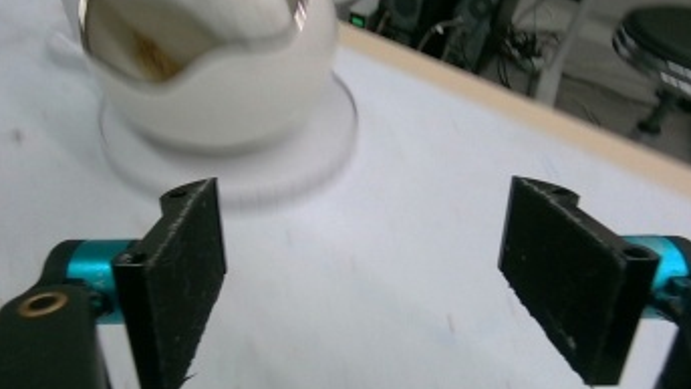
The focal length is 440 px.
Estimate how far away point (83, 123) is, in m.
0.283
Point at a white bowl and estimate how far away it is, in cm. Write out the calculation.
Position in the image: (240, 95)
Opposite edges: (92, 74), (330, 70)
Apparent size = sqrt((330 - 92)^2 + (74 - 70)^2) = 238 px
Real size ≈ 11.9 cm
Distance = focal length * real size / apparent size = 440 * 11.9 / 238 = 22.0 cm
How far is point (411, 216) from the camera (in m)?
0.254
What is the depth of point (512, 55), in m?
1.648
